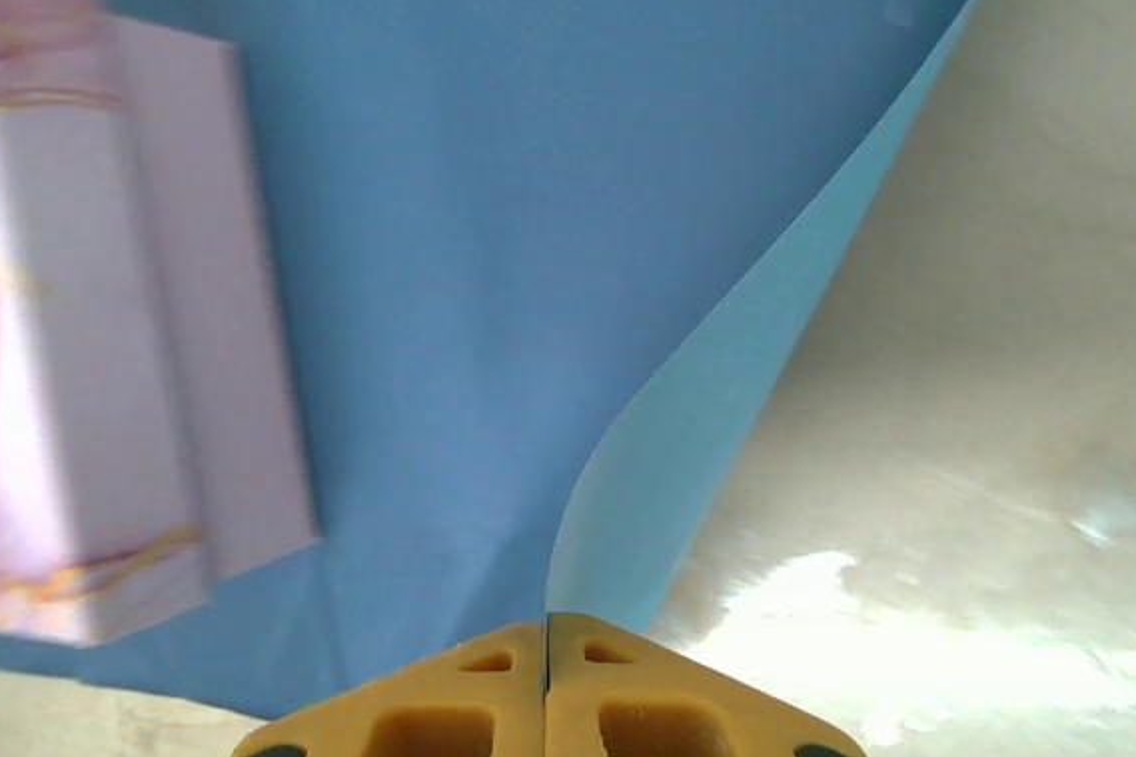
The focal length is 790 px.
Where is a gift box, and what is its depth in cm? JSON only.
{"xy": [110, 466], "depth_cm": 18.0}
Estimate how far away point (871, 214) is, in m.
0.139
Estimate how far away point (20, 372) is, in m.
0.170
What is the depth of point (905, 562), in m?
0.145
